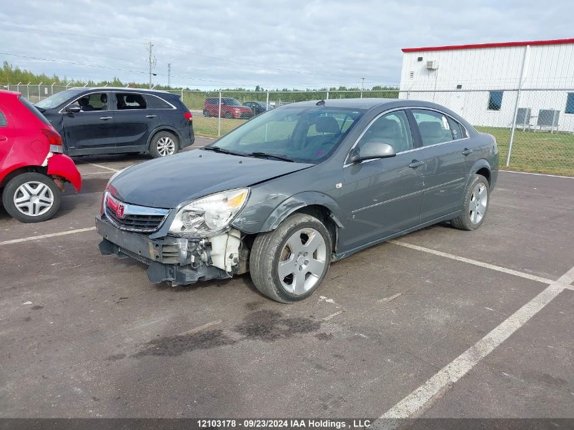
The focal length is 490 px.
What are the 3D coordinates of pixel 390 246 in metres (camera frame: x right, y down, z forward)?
(1.19, 0.36, 5.60)

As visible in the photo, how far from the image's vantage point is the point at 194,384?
2.86 metres

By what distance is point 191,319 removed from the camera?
3674mm

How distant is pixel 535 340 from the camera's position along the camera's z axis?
3473 millimetres

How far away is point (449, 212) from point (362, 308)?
2.38m

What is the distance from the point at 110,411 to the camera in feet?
8.54

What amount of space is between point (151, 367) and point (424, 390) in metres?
1.65

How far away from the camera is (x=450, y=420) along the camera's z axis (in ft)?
8.50

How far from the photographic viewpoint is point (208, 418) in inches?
101

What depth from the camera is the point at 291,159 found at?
436cm

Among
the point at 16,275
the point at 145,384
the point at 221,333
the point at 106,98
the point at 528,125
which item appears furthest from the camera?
the point at 528,125

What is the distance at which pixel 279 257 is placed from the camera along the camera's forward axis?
150 inches

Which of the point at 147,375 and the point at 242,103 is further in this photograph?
the point at 242,103

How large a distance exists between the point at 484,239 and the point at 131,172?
4.19 metres

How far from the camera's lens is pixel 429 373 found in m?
3.03

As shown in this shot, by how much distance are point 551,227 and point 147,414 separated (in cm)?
600

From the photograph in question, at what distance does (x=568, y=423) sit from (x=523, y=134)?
23.7 m

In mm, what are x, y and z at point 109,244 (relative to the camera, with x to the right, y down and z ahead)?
(-1527, 252, 4215)

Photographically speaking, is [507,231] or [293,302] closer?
[293,302]

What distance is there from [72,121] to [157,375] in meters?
8.64

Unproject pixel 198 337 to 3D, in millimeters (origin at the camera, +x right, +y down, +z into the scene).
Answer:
(-613, 853, 3395)

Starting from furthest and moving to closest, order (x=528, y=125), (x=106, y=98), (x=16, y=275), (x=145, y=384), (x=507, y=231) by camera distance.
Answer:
(x=528, y=125) > (x=106, y=98) > (x=507, y=231) > (x=16, y=275) > (x=145, y=384)

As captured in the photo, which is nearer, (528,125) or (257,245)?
(257,245)
